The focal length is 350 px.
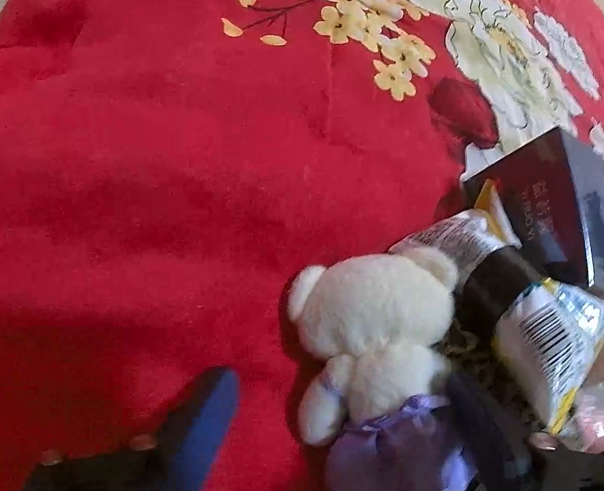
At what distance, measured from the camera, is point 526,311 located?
0.094m

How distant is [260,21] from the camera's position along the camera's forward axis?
13.9 cm

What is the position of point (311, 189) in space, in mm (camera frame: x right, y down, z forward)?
(3, -21, 130)

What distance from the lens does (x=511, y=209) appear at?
5.53 inches

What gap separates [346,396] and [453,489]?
0.045 m

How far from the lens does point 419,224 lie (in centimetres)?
14.7

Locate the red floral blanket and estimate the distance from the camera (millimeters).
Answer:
(123, 167), 108 millimeters

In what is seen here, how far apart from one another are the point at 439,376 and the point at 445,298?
0.088 feet

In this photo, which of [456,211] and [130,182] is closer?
[130,182]

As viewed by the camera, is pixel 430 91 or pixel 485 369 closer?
pixel 485 369

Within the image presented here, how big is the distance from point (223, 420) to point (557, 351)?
106 mm

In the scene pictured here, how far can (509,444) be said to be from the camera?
0.058 metres

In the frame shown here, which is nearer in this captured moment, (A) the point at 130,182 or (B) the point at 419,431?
(B) the point at 419,431

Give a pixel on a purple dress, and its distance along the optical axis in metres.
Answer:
[397, 460], 0.083 metres

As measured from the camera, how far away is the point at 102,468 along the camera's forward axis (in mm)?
58

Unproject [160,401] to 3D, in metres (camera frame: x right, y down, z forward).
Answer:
(-0.049, 0.051, 0.101)

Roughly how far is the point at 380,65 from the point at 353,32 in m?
0.024

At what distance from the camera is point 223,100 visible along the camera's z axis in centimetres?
12.5

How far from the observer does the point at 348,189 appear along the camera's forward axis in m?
0.136
